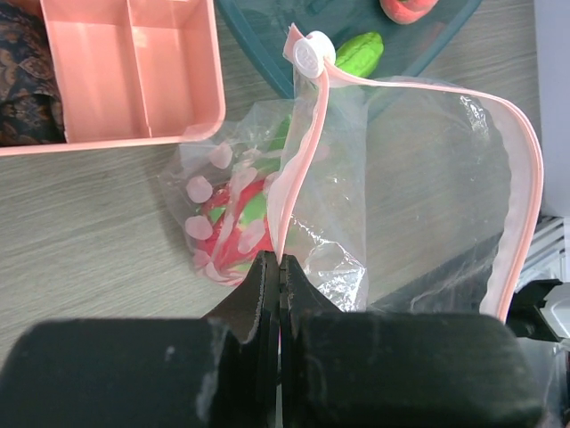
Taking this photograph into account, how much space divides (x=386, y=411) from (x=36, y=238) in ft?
1.234

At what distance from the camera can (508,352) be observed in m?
0.032

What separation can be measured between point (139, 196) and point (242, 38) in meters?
0.183

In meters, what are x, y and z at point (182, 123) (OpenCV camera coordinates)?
(-0.108, -0.096, 0.364)

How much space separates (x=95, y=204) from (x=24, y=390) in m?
0.349

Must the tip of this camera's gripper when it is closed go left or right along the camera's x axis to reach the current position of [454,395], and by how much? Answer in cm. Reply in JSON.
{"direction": "right", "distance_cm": 1.8}

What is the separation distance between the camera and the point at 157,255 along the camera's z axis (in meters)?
0.370

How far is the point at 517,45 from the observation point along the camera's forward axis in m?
0.606

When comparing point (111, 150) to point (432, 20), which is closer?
point (111, 150)

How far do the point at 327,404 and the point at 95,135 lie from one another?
0.362 meters

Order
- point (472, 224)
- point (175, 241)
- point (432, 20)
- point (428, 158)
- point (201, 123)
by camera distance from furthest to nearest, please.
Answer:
1. point (472, 224)
2. point (428, 158)
3. point (432, 20)
4. point (175, 241)
5. point (201, 123)

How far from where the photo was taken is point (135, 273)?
14.26 inches

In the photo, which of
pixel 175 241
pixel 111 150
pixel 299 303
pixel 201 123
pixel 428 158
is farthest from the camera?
pixel 428 158

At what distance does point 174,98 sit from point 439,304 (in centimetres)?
51.2

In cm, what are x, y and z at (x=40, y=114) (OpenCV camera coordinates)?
(-18.4, -7.6, 25.9)

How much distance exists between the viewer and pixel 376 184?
1.625 ft

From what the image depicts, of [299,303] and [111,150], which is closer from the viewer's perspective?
[299,303]

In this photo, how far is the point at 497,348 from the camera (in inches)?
1.29

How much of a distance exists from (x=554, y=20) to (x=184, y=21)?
66.9cm

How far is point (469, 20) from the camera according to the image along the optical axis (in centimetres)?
54.5

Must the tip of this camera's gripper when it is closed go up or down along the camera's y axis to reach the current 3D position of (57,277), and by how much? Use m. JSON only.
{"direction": "down", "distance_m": 0.041}

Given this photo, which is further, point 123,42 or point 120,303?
point 120,303

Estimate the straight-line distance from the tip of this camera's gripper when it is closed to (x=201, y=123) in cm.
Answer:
20.3

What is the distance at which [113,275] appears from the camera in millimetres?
353

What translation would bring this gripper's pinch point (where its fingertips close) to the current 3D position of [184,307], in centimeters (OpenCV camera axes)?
(-11.0, 8.4, 24.1)

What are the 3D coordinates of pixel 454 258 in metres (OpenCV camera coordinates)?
(0.287, 0.072, 0.591)

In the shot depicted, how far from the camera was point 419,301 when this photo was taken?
56.5cm
